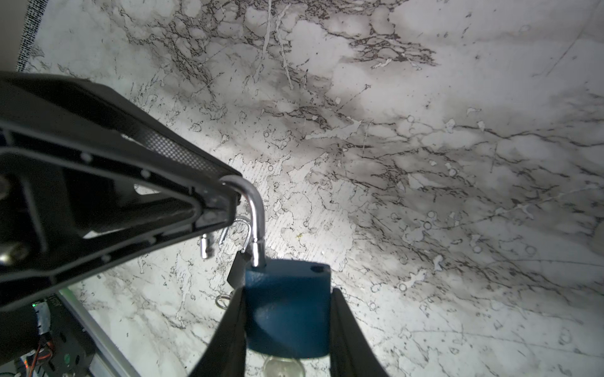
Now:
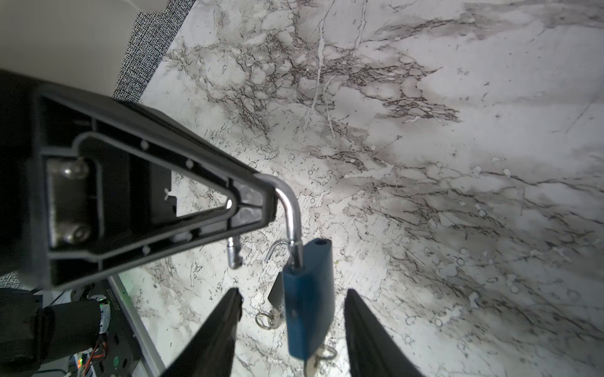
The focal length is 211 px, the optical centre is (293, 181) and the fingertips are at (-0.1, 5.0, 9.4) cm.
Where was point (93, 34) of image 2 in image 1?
out of view
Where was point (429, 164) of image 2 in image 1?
[399, 118]
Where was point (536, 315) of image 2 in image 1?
[494, 272]
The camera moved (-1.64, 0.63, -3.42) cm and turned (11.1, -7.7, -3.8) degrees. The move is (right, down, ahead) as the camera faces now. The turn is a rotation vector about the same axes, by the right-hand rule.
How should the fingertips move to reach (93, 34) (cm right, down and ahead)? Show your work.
In image 1: out of view, so can't triangulate
Depth by eye: about 8.7 cm
Right of the camera: about -8.3 cm
Down from the camera: about -5.7 cm
From the fingertips = (right, down, depth) - fingertips = (-8.3, -5.7, 8.7) - (-0.1, 5.0, 9.4) = (-8.2, -10.7, -0.7) cm
Between the fingers? no
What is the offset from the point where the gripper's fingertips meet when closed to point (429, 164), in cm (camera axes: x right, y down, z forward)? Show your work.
In image 1: (399, 118)
Lens distortion: small
Without the rotation = (399, 118) rotated by (-11.1, 7.7, 3.8) degrees = (435, 166)
Shift in x = 435 - 429 = 6 px, too small to triangulate
Depth by eye: about 19.3 cm
Right of the camera: about 12.5 cm
Down from the camera: about -1.4 cm
From the fingertips = (right, down, depth) - fingertips = (12.5, -1.4, 19.3) - (-0.1, 5.0, 9.4) = (12.6, -6.4, 9.9) cm
Between the fingers? no
